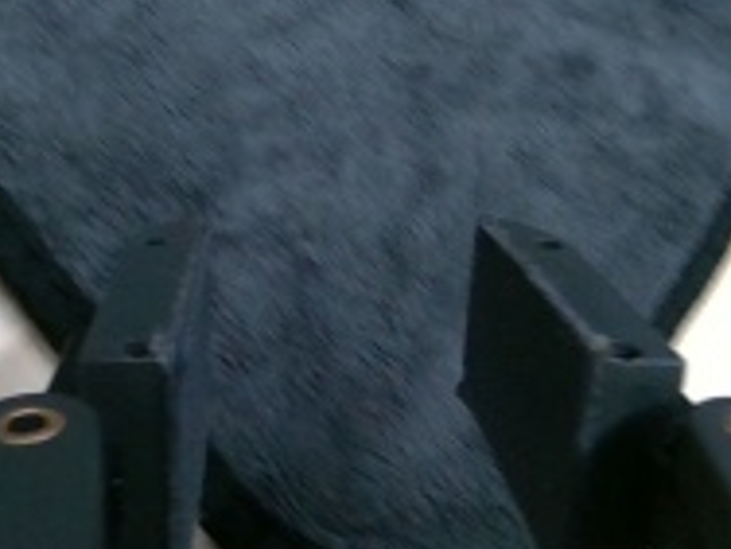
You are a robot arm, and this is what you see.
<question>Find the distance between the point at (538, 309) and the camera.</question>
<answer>approximately 3.4 inches</answer>
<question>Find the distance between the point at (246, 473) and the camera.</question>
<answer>approximately 5.4 inches</answer>
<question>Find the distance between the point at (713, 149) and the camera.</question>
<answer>approximately 9.0 inches</answer>
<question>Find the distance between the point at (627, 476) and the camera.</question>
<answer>approximately 3.1 inches</answer>
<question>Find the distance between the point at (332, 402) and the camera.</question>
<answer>approximately 5.9 inches</answer>
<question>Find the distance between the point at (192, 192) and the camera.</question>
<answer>approximately 6.3 inches</answer>
